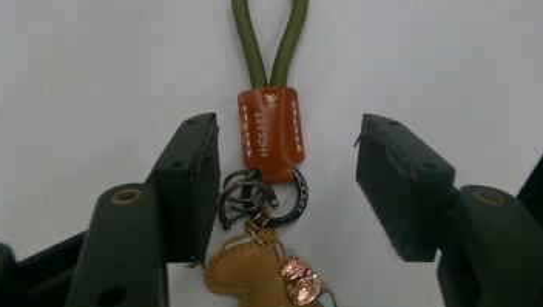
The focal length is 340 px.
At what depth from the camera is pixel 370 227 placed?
15.1 cm

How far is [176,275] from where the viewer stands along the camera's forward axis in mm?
141

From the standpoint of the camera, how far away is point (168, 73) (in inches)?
5.72

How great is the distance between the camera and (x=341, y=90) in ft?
0.50

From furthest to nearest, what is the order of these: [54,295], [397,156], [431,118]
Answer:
[431,118] > [397,156] > [54,295]

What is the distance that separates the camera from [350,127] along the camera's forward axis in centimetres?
15.3

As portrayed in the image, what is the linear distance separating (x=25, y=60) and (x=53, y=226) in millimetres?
70

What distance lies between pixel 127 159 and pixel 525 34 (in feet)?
0.66

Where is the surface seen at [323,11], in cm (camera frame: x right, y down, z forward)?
(2.4, -6.6, 15.5)

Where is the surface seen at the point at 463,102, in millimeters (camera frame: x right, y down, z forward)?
(92, -25, 160)

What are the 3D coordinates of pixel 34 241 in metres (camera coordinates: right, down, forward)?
(-0.096, 0.036, 0.135)

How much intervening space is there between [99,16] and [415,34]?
0.14 m

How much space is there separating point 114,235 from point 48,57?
0.12m

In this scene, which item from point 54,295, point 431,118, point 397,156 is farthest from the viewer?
point 431,118

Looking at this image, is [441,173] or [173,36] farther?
[173,36]

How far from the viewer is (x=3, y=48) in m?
0.14

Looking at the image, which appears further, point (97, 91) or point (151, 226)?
point (97, 91)

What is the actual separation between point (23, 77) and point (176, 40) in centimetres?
6.5

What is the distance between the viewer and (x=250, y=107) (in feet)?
0.46

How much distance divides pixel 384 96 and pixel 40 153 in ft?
0.50

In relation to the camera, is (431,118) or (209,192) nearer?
(209,192)

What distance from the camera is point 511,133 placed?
16.2 centimetres

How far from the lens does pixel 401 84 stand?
157 millimetres
